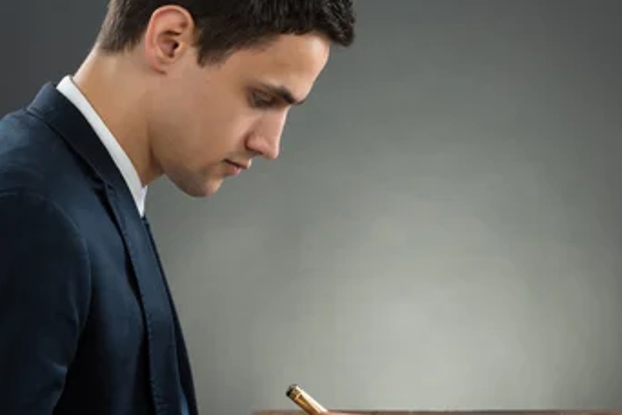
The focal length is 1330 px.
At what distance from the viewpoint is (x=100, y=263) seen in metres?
1.33

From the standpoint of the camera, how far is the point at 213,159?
4.98ft

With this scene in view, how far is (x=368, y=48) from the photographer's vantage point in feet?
11.1

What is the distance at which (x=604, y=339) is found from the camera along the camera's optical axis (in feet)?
11.1

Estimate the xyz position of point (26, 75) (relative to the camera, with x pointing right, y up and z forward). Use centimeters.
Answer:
(-73, 34, 343)

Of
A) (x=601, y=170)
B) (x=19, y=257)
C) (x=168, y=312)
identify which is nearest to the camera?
(x=19, y=257)

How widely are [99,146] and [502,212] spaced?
2.07 m

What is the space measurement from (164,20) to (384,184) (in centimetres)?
198

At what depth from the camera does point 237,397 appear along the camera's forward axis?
347 centimetres

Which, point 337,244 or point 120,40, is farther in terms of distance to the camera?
point 337,244

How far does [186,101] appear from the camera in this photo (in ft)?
4.86

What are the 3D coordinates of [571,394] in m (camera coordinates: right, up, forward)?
(0.67, -0.48, 3.41)

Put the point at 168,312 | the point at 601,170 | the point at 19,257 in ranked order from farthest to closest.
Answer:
the point at 601,170, the point at 168,312, the point at 19,257

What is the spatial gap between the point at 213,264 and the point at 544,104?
94 cm

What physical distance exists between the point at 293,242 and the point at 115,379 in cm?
209

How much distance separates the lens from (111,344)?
1328 millimetres

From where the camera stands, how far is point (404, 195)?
3.39m

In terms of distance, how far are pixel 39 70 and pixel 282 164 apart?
0.67 m

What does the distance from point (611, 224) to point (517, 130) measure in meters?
0.34

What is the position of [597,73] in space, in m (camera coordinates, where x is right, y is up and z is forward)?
(0.72, 0.33, 3.34)

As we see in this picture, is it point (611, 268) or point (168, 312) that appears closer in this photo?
point (168, 312)

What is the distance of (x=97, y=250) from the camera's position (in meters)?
1.33
